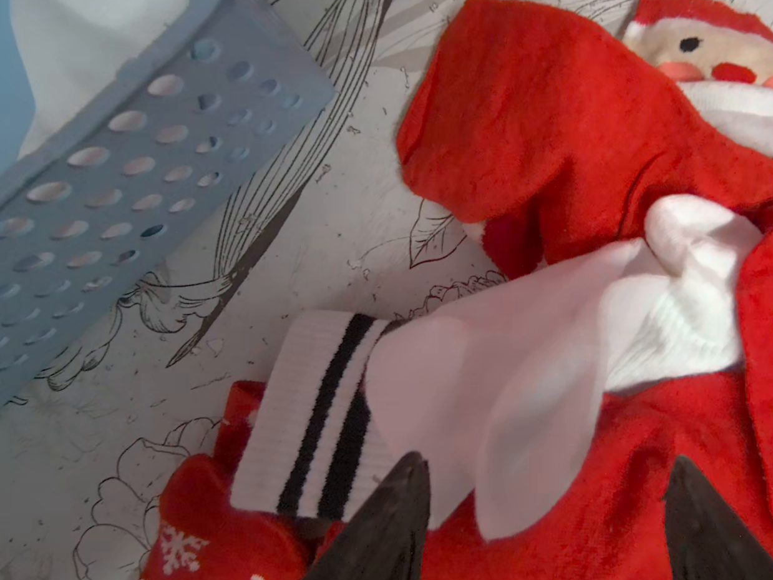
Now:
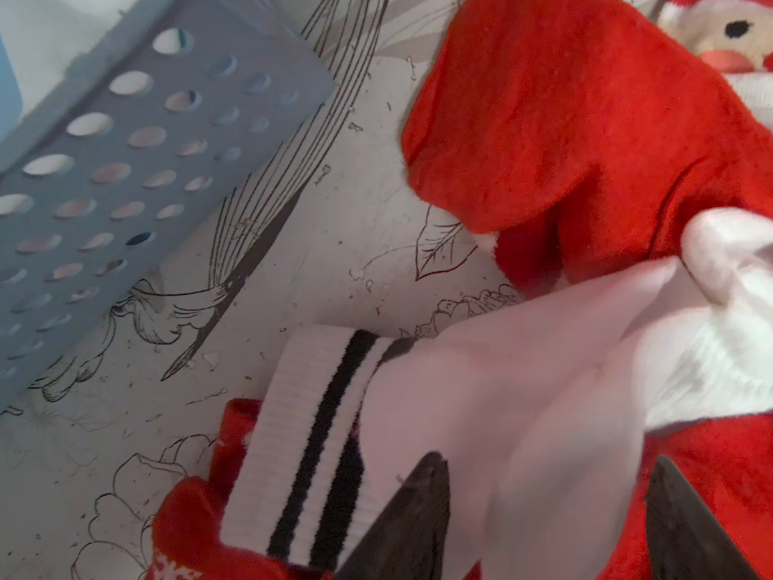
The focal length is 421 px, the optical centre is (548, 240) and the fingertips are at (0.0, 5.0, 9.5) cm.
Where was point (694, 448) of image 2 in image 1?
[657, 401]
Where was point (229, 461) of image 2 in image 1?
[234, 437]
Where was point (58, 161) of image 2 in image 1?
[97, 153]
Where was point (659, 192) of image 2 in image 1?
[625, 182]
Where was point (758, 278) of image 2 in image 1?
[708, 252]
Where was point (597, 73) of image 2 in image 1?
[570, 80]
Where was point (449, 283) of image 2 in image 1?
[440, 270]
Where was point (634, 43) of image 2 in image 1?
[600, 54]
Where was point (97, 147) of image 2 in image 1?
[130, 141]
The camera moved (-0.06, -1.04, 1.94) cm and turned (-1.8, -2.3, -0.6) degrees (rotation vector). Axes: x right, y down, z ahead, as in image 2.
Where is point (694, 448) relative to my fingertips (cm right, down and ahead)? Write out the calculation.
Match in image 1: (657, 401)
Lens distortion: small
Without the rotation = (657, 401) rotated by (1.8, 2.3, 0.6) degrees = (672, 389)
Parallax in y = 389 − 448 = -59 px
Pixels from centre = 389 − 240 = 149 px
Depth = (focal length × move down − pixels from centre × move ahead) / parallax = (421 × (-1.04) − 149 × 1.94) / (-59) = (-437.84 − 289.06) / (-59) = -726.9 / (-59) = 12.3 cm
Right of the camera ≈ 4.3 cm
Down from the camera ≈ 5.7 cm
Offset = (right, down, depth) − fingertips = (4.3, 5.7, 12.3) − (0.0, 5.0, 9.5) = (4.3, 0.7, 2.8) cm
Between the fingers? no
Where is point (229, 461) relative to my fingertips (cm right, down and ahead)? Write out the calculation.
Match in image 1: (234, 437)
Lens distortion: small
Without the rotation = (234, 437) rotated by (1.8, 2.3, 0.6) degrees = (262, 413)
Parallax in y = 413 − 461 = -48 px
Pixels from centre = 413 − 240 = 173 px
Depth = (focal length × move down − pixels from centre × move ahead) / parallax = (421 × (-1.04) − 173 × 1.94) / (-48) = (-437.84 − 335.62) / (-48) = -773.46 / (-48) = 16.1 cm
Right of the camera ≈ -12.2 cm
Down from the camera ≈ 7.9 cm
Offset = (right, down, depth) − fingertips = (-12.2, 7.9, 16.1) − (0.0, 5.0, 9.5) = (-12.2, 2.9, 6.6) cm
Between the fingers? no
